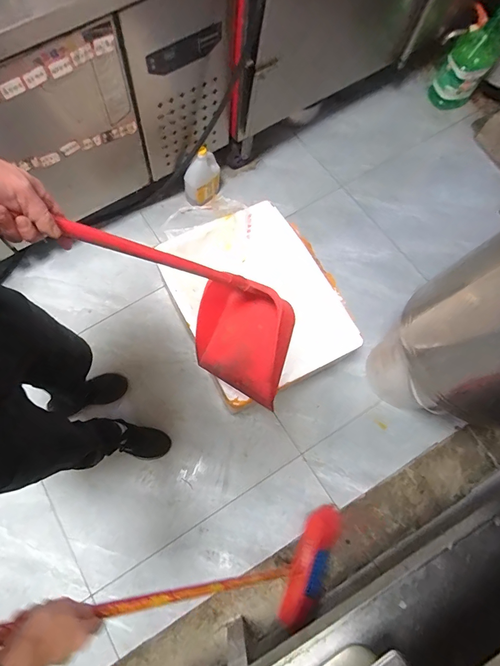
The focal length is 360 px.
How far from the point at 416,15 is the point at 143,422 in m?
1.883

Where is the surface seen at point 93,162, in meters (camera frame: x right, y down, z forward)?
(-0.598, -0.641, 1.299)

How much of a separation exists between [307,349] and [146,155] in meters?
0.886

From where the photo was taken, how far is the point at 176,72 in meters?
1.066

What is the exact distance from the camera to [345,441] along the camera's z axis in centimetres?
133.1

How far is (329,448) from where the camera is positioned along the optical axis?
130.5 cm

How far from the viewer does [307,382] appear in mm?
1341

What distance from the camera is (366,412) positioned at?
136.9 centimetres

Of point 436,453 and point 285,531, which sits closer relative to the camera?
point 285,531

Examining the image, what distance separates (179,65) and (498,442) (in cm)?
162.4

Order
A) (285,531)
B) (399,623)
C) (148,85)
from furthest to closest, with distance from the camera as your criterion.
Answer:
1. (285,531)
2. (148,85)
3. (399,623)

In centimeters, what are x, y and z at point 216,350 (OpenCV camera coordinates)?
(-9.5, 4.5, 91.4)

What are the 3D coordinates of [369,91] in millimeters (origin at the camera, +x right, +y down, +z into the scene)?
(514, -1088, 1748)

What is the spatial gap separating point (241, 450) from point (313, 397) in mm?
320

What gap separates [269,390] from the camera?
0.849 metres

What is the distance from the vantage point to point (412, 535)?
118.8cm

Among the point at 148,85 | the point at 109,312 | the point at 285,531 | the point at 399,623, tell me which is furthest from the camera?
the point at 109,312

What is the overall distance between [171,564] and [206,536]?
14.0 centimetres

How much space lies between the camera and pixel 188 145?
4.352 feet

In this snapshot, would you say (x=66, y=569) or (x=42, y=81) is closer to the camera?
(x=42, y=81)

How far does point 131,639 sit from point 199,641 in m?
0.210

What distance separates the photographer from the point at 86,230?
453 mm

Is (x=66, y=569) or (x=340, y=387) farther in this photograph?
(x=340, y=387)
